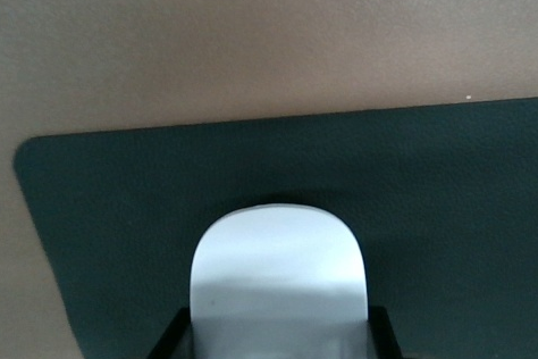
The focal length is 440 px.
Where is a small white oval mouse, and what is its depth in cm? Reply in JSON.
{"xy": [278, 303], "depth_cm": 14.6}
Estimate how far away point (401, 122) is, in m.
0.15
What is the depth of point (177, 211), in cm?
15.5
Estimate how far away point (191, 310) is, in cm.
14.6
